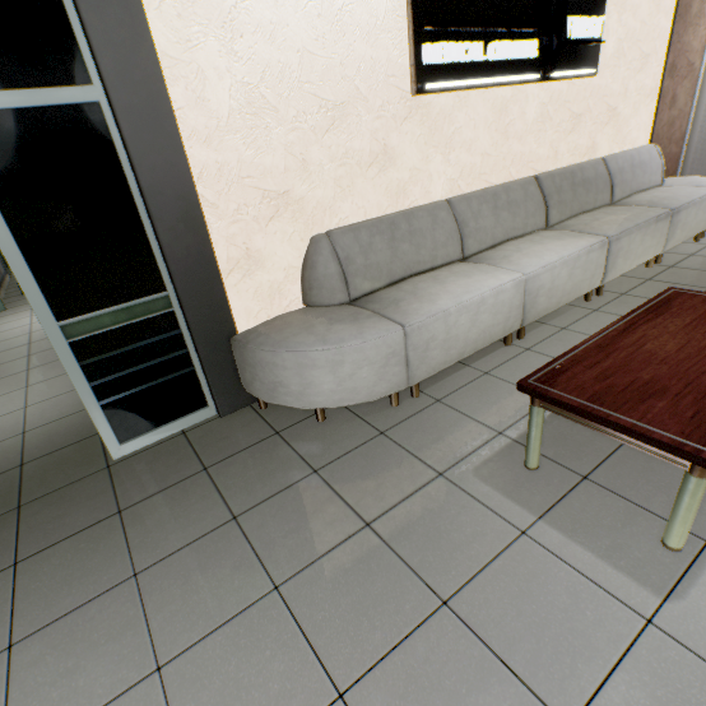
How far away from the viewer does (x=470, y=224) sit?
3.55 metres

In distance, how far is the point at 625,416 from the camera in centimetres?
164

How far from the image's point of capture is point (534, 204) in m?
3.97

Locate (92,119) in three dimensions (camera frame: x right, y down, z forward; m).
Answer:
(-1.36, -1.21, 2.14)

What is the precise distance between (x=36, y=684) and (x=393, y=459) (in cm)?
180

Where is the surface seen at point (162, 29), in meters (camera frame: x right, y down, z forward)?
(-0.98, -1.66, 2.15)

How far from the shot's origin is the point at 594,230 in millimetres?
3885

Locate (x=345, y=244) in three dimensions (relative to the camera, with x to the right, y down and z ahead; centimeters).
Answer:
(-5, -77, 294)

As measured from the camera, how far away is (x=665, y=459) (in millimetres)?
1557

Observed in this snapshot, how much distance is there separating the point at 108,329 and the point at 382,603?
7.04ft

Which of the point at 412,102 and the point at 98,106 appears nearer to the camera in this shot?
the point at 98,106

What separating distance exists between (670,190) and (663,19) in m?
1.84

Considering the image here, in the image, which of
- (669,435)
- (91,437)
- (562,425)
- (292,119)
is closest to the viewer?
(669,435)

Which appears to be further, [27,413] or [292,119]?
[27,413]

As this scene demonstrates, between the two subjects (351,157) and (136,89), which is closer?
(136,89)

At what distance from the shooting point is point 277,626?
5.16ft

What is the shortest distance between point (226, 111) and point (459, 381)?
2.30 meters

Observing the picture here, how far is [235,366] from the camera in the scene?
2908 millimetres

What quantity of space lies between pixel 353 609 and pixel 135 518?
134cm

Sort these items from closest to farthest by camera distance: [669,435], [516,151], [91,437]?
[669,435] < [91,437] < [516,151]

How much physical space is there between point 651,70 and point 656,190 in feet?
4.47

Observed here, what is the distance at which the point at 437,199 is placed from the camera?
360 cm

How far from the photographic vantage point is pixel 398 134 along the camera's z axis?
3169 millimetres
